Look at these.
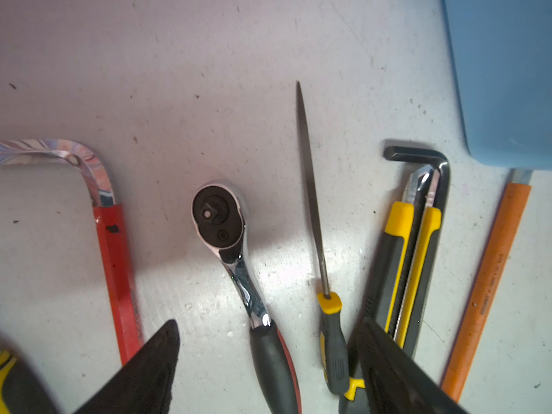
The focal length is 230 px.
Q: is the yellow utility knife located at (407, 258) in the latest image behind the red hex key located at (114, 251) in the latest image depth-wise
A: yes
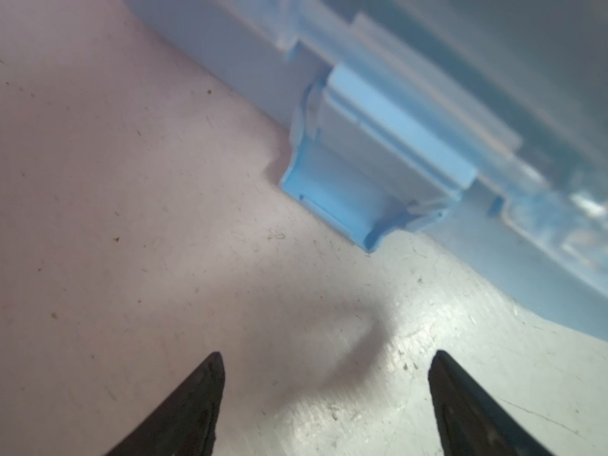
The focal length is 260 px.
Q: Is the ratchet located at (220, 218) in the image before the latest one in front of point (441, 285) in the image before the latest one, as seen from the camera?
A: yes
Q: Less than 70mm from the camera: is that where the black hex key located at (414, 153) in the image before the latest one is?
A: no
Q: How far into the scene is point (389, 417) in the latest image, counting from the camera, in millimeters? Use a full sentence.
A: The z-distance from the camera to point (389, 417) in the latest image is 115mm.
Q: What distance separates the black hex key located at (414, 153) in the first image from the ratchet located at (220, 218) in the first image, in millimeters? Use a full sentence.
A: distance from the black hex key located at (414, 153) in the first image to the ratchet located at (220, 218) in the first image is roughly 114mm
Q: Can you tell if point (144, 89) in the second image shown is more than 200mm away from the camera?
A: no
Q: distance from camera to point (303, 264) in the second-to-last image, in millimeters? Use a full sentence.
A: The scene depth at point (303, 264) in the second-to-last image is 144mm.
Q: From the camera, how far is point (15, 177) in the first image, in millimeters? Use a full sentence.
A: Judging by eye, point (15, 177) in the first image is 103mm from the camera.
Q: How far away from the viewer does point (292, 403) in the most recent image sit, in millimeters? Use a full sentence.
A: Point (292, 403) in the most recent image sits 114mm from the camera.
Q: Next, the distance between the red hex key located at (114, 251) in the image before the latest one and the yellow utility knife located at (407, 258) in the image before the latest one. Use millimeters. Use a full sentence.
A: As the crow flies, the red hex key located at (114, 251) in the image before the latest one to the yellow utility knife located at (407, 258) in the image before the latest one is 165mm.
